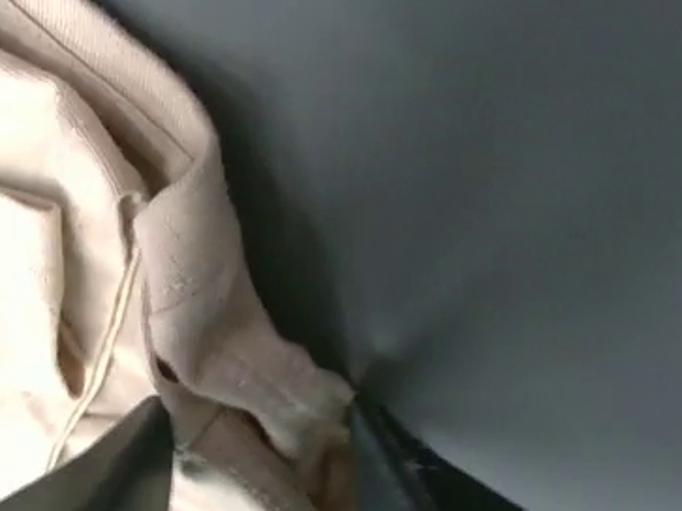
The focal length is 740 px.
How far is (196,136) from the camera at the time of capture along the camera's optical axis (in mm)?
123

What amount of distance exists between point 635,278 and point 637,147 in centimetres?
2.0

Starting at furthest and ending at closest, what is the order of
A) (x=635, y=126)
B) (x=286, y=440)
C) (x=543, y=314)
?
(x=286, y=440), (x=543, y=314), (x=635, y=126)

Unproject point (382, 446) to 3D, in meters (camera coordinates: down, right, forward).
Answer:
(0.029, 0.006, 0.113)

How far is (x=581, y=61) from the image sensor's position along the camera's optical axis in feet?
0.30

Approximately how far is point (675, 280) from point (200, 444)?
3.36 inches

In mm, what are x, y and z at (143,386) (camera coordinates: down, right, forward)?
(31, -46, 169)

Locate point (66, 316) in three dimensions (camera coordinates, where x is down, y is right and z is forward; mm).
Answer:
(14, -65, 169)

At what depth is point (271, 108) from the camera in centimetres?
11.9

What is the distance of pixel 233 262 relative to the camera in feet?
0.42

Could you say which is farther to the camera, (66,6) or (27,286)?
(27,286)

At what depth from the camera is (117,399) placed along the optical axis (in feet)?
0.58

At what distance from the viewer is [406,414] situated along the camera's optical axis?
0.14 meters

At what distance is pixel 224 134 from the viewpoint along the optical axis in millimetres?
127

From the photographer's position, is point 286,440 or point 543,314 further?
point 286,440

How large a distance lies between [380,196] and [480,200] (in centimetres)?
1.6

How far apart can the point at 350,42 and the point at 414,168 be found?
21mm

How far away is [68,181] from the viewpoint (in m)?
0.14

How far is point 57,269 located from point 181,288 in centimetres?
4.6

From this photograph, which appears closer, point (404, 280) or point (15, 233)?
point (404, 280)

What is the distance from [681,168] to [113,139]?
0.09 m

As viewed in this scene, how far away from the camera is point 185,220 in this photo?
119mm

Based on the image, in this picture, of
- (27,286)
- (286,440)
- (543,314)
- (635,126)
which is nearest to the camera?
(635,126)
